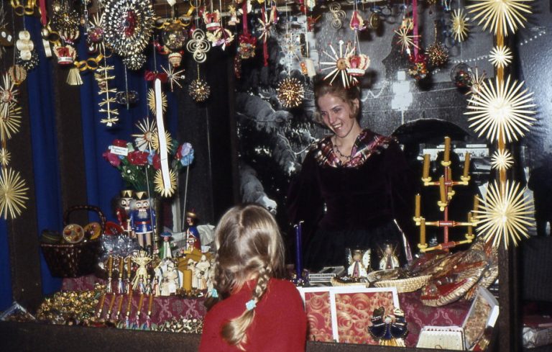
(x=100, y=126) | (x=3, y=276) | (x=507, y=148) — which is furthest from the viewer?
(x=100, y=126)

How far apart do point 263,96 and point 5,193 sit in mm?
2275

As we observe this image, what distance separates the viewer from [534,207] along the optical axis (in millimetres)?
4008

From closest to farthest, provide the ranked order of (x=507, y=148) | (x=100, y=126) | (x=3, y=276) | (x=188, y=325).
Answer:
(x=507, y=148), (x=188, y=325), (x=3, y=276), (x=100, y=126)

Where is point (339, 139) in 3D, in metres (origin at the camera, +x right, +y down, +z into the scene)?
(0.35, -0.20, 3.26)

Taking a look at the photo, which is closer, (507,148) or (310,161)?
(507,148)

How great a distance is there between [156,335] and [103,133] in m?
1.63

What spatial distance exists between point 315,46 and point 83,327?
277cm

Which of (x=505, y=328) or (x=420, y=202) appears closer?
(x=505, y=328)

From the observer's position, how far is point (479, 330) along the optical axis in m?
2.19

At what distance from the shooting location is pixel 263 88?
470 cm

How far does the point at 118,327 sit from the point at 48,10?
1.58m

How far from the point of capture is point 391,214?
10.5ft

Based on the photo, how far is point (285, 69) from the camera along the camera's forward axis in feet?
15.3

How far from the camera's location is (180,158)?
344cm

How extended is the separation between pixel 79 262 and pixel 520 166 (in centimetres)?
283

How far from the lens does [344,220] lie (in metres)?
3.25

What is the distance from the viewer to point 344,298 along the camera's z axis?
241 cm

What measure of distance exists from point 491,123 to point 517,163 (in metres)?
0.19

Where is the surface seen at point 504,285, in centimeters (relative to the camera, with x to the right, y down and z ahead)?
(77, 37, 202)

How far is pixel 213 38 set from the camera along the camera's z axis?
269 cm

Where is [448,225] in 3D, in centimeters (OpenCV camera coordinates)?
(80, 23, 276)

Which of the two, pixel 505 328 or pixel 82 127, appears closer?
pixel 505 328
